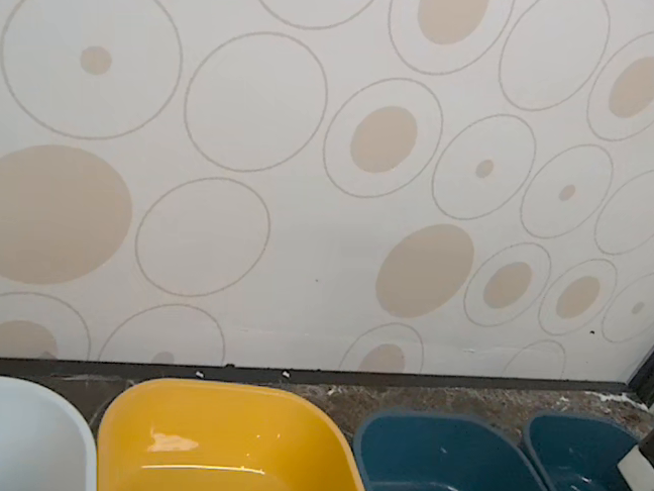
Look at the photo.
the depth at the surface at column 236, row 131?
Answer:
488 millimeters.
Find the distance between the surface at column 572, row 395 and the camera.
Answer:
793 millimeters.
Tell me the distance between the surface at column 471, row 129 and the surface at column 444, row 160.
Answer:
33 millimeters.
